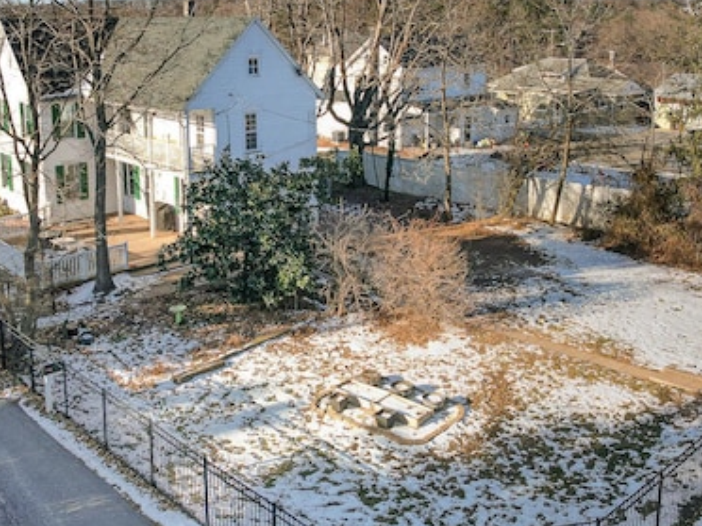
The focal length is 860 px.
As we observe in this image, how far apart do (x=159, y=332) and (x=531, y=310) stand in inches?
381

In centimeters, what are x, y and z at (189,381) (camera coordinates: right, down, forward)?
(-345, 254, 1829)

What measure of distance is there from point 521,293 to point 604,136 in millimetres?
31378

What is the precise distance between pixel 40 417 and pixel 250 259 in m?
6.85

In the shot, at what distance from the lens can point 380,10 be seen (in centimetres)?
3518

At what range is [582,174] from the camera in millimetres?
39987

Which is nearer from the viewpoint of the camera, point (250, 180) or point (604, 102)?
point (250, 180)

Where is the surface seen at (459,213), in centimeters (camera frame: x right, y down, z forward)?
(442, -200, 3495)

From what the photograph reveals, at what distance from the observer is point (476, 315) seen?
873 inches

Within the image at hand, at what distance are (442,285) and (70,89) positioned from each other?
53.2 feet

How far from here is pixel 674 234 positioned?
88.9 ft

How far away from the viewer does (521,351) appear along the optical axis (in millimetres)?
19902

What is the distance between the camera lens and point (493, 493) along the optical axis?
550 inches

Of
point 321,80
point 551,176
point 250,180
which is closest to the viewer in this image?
point 250,180

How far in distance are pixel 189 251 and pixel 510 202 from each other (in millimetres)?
15036

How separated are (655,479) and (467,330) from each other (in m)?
8.44

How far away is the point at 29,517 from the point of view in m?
13.4

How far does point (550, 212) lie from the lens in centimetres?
3303

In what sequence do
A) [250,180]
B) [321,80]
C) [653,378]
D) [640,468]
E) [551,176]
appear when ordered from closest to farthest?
[640,468]
[653,378]
[250,180]
[551,176]
[321,80]

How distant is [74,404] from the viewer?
685 inches

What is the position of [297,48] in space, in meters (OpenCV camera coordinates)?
(-2.71, -10.80, 42.87)

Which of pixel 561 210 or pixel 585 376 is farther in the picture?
pixel 561 210

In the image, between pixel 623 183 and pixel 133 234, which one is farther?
pixel 623 183
